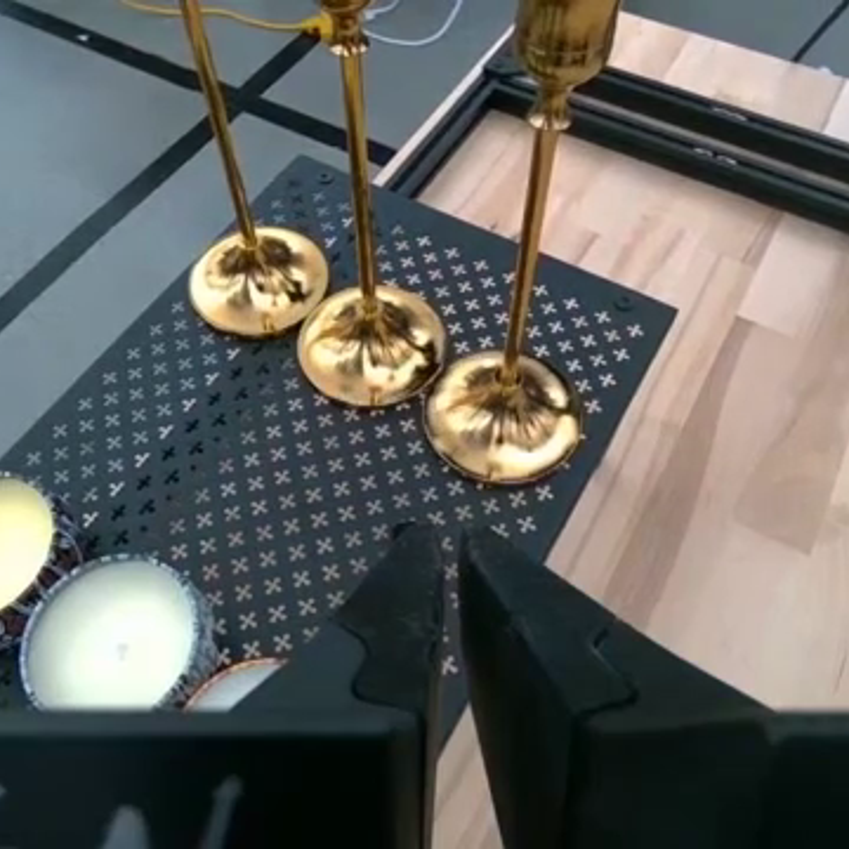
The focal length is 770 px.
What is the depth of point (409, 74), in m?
2.016
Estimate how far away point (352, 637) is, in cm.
7.0
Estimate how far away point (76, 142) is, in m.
1.907
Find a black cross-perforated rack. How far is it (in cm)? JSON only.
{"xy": [218, 472], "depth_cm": 32.1}
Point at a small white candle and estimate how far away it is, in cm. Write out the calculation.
Location: (119, 649)
Edges: (27, 633), (208, 633)
Size in the image = 208 - 27 = 181 px
True size ≈ 6.2 cm
Depth = focal length × true size / size in the image = 770 × 6.2 / 181 = 26.4 cm
